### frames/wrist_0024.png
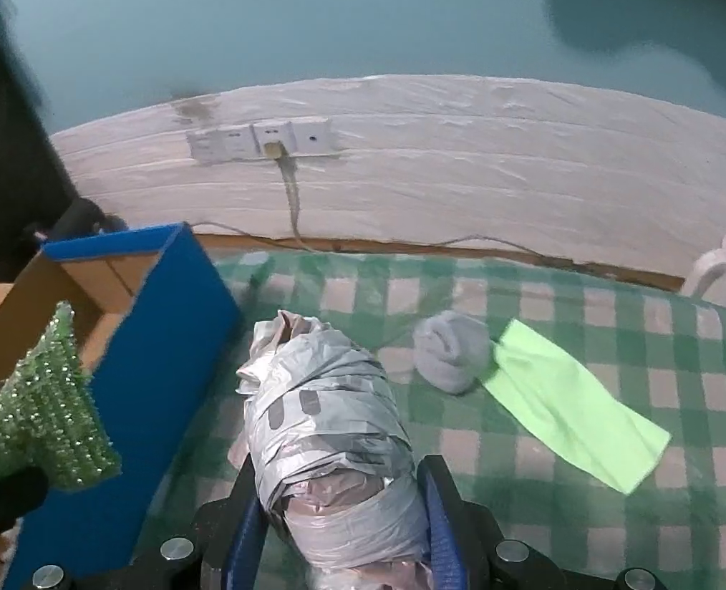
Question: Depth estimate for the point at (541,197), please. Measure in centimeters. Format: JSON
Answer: {"estimate_cm": 78.7}

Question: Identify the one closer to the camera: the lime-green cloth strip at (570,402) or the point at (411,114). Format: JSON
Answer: {"estimate": "lime-green cloth strip at (570,402)"}

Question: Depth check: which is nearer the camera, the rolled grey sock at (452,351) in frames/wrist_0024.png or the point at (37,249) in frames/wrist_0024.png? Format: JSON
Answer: {"estimate": "rolled grey sock at (452,351) in frames/wrist_0024.png"}

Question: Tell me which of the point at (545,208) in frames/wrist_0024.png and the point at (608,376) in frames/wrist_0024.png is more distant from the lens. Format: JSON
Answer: {"estimate": "point at (545,208) in frames/wrist_0024.png"}

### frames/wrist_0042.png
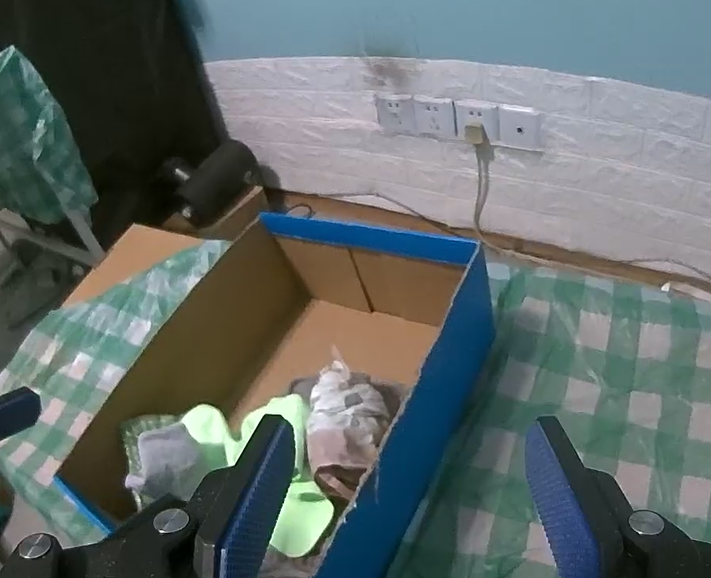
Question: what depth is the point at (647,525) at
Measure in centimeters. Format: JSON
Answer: {"estimate_cm": 6.7}

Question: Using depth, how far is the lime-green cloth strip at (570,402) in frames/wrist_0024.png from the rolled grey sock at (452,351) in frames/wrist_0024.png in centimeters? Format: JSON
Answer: {"estimate_cm": 10.2}

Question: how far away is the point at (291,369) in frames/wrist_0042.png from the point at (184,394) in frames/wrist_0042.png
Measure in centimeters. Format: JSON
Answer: {"estimate_cm": 10.6}

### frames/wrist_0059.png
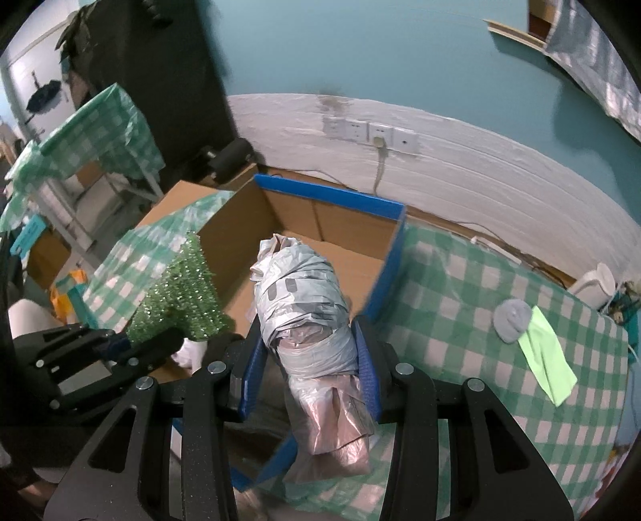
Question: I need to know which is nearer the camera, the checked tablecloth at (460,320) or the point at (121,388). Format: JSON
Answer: {"estimate": "point at (121,388)"}

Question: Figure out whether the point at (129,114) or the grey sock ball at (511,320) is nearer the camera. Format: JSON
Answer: {"estimate": "grey sock ball at (511,320)"}

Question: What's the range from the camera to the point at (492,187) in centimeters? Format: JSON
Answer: {"estimate_cm": 59.6}

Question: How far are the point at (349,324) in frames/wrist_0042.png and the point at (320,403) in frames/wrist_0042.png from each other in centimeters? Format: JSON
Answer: {"estimate_cm": 16.4}

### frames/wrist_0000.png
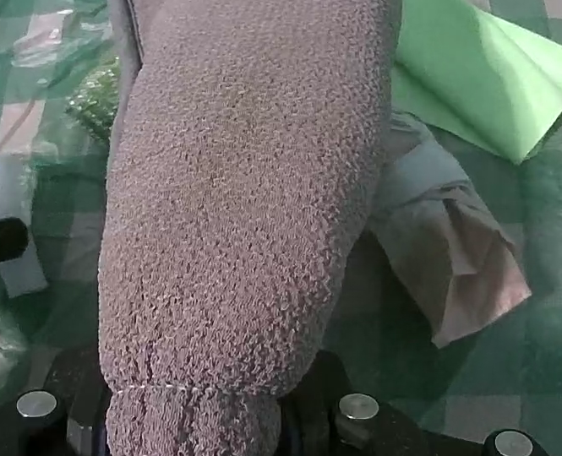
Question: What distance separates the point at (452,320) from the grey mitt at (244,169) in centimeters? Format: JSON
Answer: {"estimate_cm": 8.9}

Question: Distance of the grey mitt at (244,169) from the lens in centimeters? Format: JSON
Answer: {"estimate_cm": 10.2}

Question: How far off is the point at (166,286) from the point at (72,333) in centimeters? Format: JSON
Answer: {"estimate_cm": 15.3}

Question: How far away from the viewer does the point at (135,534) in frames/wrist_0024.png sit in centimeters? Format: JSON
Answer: {"estimate_cm": 24.9}

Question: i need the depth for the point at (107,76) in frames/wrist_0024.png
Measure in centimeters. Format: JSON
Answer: {"estimate_cm": 79.6}

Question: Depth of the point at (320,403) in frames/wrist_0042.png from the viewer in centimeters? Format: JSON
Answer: {"estimate_cm": 32.5}

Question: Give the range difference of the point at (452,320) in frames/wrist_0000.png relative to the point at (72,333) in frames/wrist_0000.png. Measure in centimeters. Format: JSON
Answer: {"estimate_cm": -6.4}

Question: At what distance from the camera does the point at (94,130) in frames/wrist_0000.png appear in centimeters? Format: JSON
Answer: {"estimate_cm": 24.7}

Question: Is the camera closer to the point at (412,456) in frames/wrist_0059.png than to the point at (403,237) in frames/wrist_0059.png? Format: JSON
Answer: {"estimate": true}

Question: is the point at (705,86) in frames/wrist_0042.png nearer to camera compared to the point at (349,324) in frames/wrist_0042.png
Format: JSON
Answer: {"estimate": false}

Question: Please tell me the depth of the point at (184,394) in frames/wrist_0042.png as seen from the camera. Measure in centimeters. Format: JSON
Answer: {"estimate_cm": 41.4}

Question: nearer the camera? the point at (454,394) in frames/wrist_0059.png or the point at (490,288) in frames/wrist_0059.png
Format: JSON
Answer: {"estimate": "point at (454,394) in frames/wrist_0059.png"}

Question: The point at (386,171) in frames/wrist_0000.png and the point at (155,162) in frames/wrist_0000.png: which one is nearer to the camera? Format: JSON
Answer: {"estimate": "point at (155,162) in frames/wrist_0000.png"}

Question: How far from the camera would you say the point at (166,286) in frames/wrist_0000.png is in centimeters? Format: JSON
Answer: {"estimate_cm": 8.9}

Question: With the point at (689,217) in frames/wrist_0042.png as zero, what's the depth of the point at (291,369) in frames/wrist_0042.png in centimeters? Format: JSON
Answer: {"estimate_cm": -26.3}

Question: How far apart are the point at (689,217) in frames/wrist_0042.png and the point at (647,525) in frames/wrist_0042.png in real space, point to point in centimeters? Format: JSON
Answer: {"estimate_cm": 87.2}

